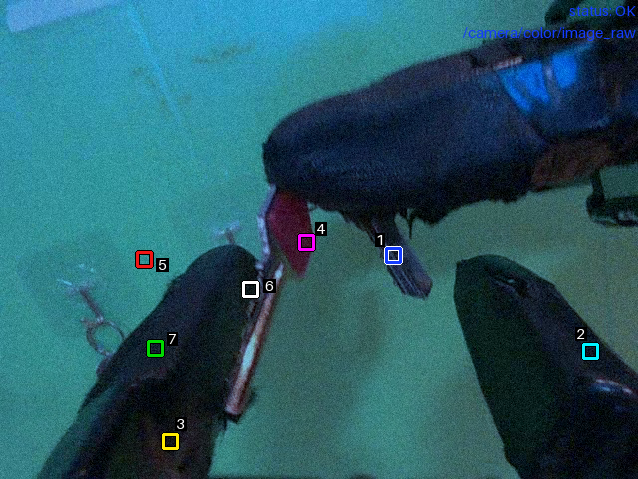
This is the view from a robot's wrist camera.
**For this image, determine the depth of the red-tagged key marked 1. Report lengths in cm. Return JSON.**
{"answer_cm": 9.5}

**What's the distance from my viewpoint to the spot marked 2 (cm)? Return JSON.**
{"answer_cm": 6.4}

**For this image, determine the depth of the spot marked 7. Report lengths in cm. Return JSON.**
{"answer_cm": 6.4}

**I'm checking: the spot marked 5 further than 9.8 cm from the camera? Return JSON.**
{"answer": true}

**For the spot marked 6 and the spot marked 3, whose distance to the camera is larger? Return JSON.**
{"answer": "spot marked 6"}

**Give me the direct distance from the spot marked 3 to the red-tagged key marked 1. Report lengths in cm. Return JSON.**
{"answer_cm": 5.8}

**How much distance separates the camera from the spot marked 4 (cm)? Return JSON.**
{"answer_cm": 9.6}

